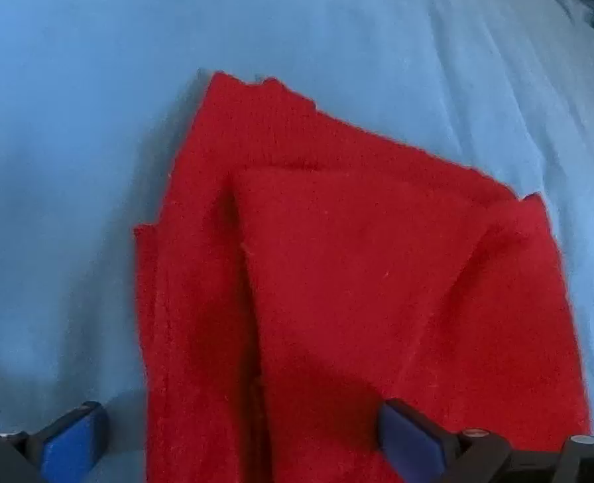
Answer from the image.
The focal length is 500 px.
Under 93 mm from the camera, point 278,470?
no
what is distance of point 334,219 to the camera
181 mm
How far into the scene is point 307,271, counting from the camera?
164 mm
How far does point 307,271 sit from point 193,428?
64 mm
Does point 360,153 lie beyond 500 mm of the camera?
no
